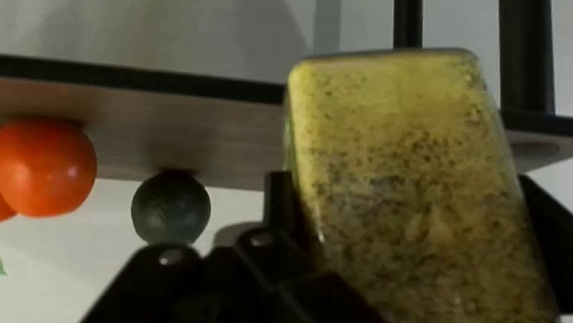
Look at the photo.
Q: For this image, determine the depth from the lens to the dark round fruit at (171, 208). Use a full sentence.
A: The depth at the dark round fruit at (171, 208) is 46.8 cm.
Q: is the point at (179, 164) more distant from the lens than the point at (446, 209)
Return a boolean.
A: True
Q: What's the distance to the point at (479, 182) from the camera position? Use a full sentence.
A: The camera sees the point at (479, 182) at a depth of 14.0 cm.
